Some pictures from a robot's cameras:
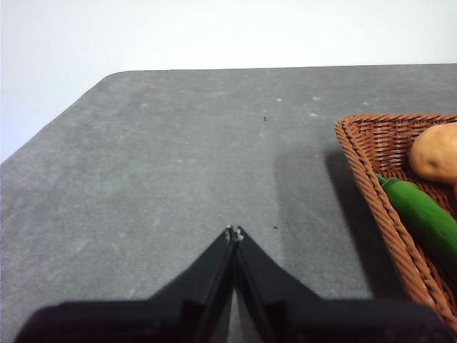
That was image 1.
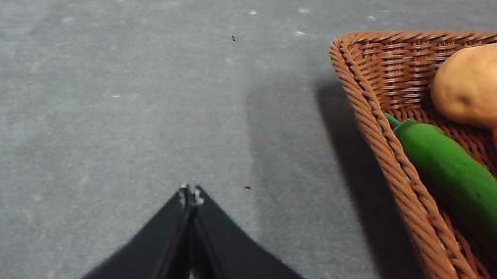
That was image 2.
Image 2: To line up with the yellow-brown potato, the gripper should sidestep right.
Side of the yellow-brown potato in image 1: right.
